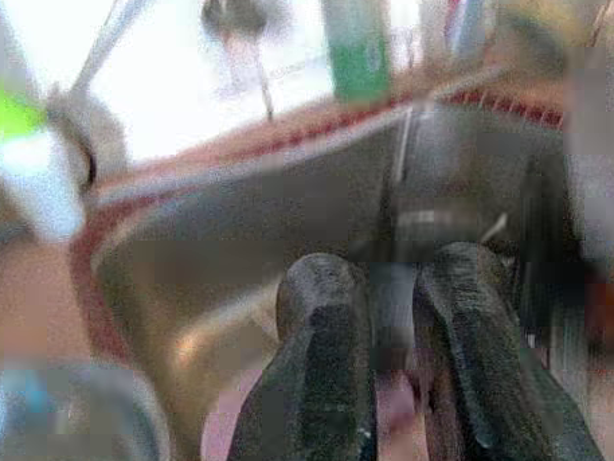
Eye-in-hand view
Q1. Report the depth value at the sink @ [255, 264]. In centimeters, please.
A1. 53.8cm

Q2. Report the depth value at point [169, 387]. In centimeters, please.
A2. 43.1cm

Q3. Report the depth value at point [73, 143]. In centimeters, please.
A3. 50.0cm

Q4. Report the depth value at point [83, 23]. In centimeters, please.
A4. 48.5cm

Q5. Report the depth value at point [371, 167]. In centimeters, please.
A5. 56.2cm

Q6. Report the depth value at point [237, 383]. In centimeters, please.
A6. 47.0cm

